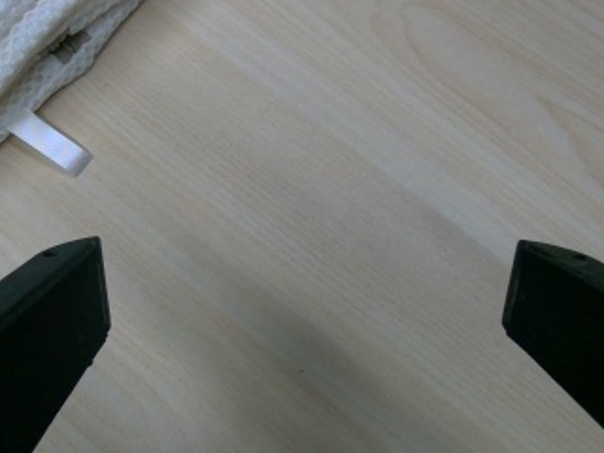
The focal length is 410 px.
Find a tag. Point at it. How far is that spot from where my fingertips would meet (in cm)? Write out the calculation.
Where the fingertips would meet: pixel (301, 250), depth ≈ 11.2 cm
Tag: pixel (51, 144), depth ≈ 15.8 cm
Ahead = object depth − fingertip depth = 15.8 − 11.2 = 4.6 cm
Right of the fingertips ≈ -9.3 cm
Down from the fingertips ≈ -3.8 cm
Total distance = √(ahead² + right² + down²) = √(4.6² + (-9.3)² + (-3.8)²) = 11.0 cm
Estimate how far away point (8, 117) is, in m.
0.155
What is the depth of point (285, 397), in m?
0.144
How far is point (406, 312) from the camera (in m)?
0.152
